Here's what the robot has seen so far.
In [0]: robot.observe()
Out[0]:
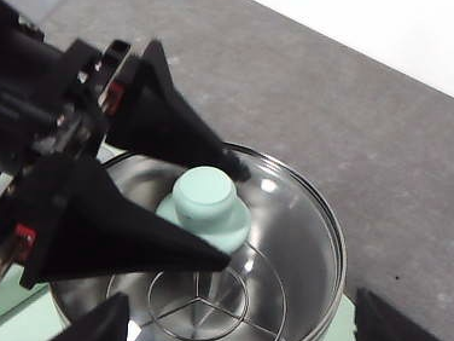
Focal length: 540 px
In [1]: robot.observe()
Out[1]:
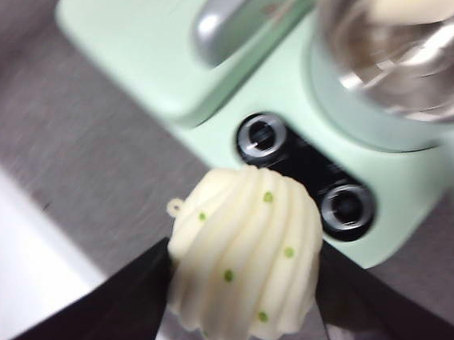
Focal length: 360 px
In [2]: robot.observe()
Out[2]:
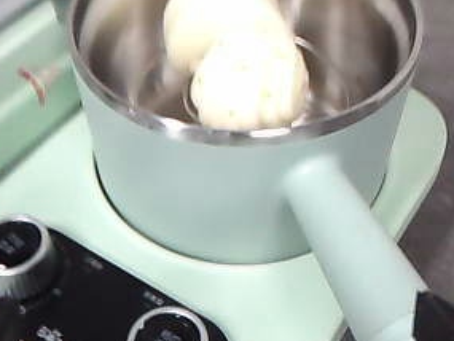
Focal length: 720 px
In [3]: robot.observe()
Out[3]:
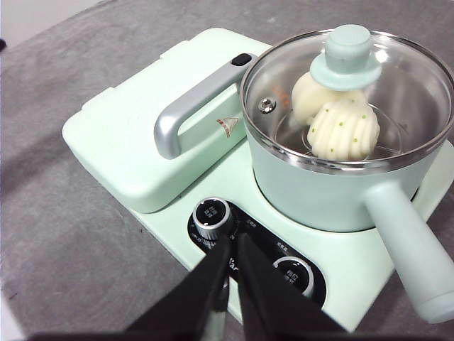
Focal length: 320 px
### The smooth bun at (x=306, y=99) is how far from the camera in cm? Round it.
28 cm

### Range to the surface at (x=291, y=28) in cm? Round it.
59 cm

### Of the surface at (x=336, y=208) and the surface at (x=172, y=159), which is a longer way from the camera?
the surface at (x=172, y=159)

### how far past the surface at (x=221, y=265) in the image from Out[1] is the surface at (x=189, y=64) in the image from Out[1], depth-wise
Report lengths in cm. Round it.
18 cm

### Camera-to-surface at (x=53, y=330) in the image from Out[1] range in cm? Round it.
7 cm

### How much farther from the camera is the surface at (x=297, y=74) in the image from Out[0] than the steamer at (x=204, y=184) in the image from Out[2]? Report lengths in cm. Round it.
39 cm

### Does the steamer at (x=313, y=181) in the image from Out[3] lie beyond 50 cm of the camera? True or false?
false

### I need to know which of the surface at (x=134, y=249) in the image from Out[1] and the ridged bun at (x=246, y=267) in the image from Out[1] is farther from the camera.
the surface at (x=134, y=249) in the image from Out[1]

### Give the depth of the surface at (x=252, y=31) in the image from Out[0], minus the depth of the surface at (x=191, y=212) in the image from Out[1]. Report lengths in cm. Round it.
64 cm

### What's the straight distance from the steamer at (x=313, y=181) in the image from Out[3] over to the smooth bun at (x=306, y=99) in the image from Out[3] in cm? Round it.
9 cm

